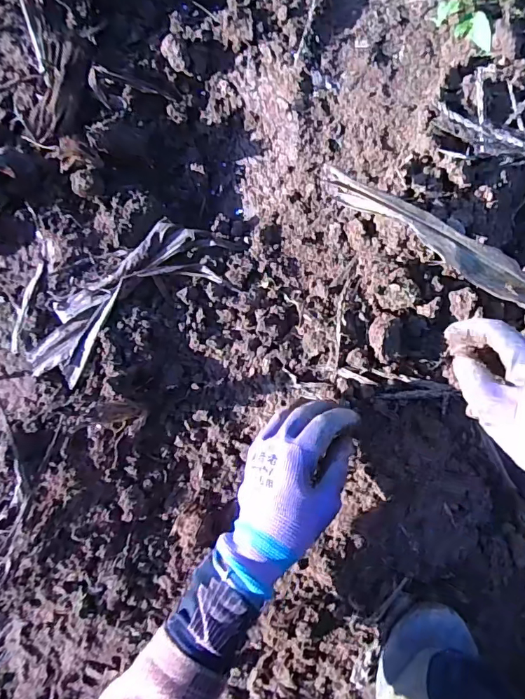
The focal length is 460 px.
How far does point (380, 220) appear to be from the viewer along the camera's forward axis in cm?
42.7

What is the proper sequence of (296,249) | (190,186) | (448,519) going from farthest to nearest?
(190,186) > (296,249) > (448,519)

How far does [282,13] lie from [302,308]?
317 millimetres

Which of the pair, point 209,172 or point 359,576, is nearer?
point 359,576

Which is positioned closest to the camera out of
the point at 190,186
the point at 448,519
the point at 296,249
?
the point at 448,519

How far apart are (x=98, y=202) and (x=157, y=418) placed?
24.8cm

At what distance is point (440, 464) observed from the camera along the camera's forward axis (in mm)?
437

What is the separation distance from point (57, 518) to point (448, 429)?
1.383 ft

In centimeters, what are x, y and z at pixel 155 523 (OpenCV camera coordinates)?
(-11.1, 18.7, 52.5)

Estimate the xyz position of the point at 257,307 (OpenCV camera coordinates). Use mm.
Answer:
(-2, -47, 499)

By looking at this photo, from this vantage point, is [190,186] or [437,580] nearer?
[437,580]

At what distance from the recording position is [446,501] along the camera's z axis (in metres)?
0.429

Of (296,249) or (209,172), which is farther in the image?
(209,172)

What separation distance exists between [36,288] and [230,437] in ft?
0.882

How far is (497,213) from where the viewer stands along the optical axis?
410 mm

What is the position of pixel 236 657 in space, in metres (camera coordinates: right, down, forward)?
(-0.022, 0.312, 0.488)

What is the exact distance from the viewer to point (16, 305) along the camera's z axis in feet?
1.783

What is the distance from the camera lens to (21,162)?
1.703 ft

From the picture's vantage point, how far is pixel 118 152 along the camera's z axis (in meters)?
0.519

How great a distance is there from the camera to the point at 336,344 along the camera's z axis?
45.4 centimetres

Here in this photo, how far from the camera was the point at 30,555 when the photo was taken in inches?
20.39

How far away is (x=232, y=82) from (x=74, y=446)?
443mm

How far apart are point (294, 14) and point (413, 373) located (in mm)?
401
